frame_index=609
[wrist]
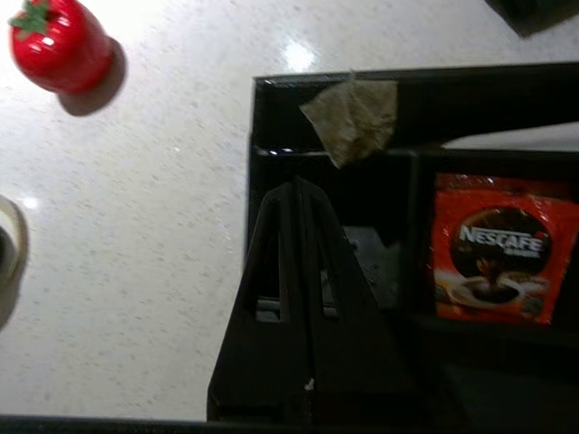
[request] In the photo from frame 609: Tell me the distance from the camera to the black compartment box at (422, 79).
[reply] 18.3 cm
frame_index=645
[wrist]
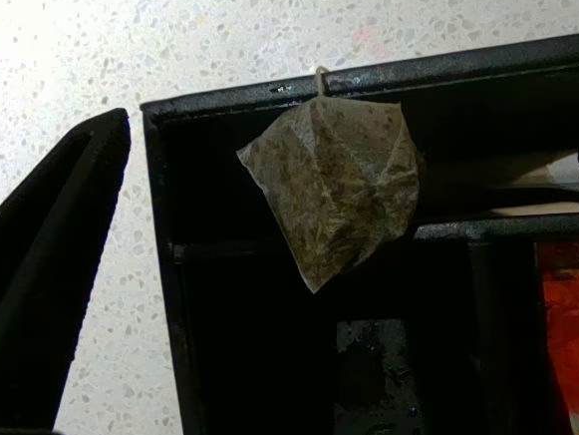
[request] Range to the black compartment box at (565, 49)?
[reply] 13.1 cm
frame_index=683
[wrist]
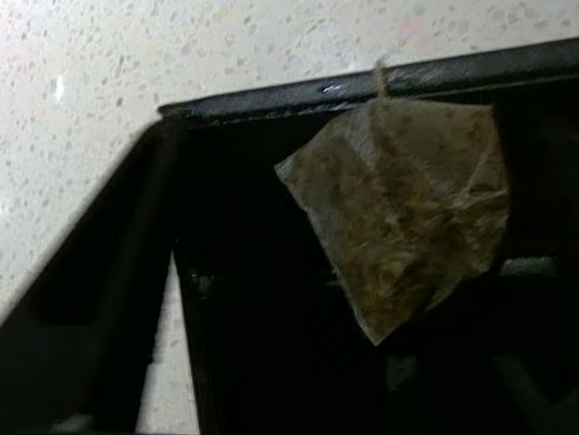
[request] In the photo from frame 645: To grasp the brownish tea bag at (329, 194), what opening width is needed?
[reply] 3.7 cm
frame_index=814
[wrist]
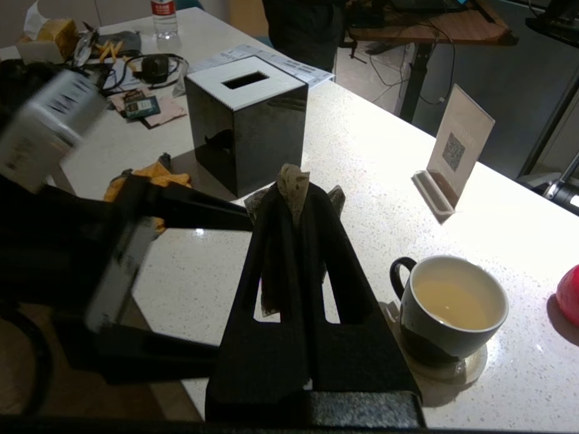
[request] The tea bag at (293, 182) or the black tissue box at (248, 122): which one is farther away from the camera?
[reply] the black tissue box
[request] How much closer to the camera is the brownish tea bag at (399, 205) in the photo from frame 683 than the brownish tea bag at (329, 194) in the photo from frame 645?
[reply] 2.9 cm
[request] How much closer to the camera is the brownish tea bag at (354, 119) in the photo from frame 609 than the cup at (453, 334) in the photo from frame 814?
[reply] 17.5 cm
